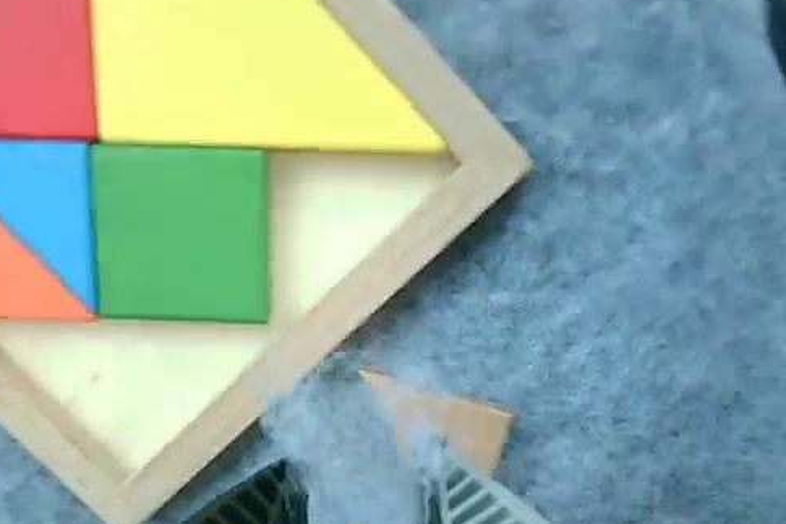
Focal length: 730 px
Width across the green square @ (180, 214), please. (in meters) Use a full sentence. The width across the green square @ (180, 214) works out to 0.034 m.
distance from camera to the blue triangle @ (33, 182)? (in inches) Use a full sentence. The z-distance from the camera to the blue triangle @ (33, 182) is 5.7 in.
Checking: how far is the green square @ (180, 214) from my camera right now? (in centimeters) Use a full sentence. The green square @ (180, 214) has a depth from the camera of 14.6 cm.
